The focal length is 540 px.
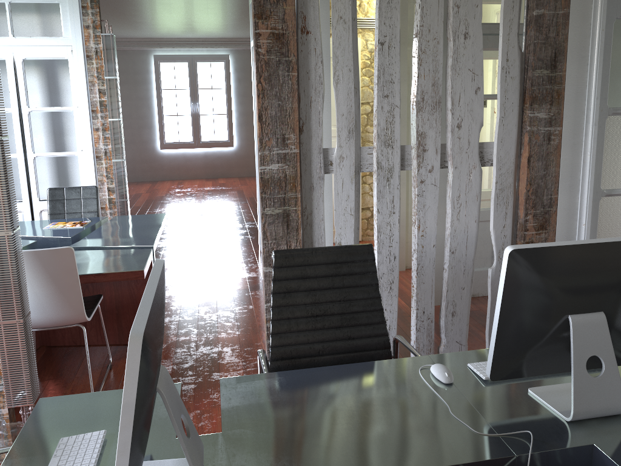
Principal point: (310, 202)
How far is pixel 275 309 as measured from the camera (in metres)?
2.13

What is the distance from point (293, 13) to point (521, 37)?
254 cm

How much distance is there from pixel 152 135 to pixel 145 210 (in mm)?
3625

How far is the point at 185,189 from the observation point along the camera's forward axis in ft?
34.6

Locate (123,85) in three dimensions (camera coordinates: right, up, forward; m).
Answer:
(-3.95, 2.47, 11.34)

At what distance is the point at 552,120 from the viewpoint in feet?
8.41

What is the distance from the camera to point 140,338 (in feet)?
3.03

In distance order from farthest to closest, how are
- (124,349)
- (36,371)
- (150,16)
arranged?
(150,16)
(124,349)
(36,371)

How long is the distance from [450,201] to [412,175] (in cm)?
23

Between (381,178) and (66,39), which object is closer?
(381,178)

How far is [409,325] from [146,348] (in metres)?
3.17

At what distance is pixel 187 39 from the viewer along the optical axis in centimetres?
1126

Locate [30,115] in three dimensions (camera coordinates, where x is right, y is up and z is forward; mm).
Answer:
(-2827, 882, 5424)

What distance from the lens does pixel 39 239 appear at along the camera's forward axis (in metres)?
4.04

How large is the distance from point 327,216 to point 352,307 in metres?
0.69

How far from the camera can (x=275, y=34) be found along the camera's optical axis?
226 cm

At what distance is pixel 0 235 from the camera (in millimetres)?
2262

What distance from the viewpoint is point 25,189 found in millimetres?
5203

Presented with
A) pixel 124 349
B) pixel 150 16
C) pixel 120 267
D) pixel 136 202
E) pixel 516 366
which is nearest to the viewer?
pixel 516 366

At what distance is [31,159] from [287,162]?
382 centimetres

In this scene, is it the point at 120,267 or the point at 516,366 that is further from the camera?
the point at 120,267

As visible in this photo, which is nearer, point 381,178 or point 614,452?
point 614,452

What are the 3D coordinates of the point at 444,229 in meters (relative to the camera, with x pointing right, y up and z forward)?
(1.04, -0.21, 4.16)
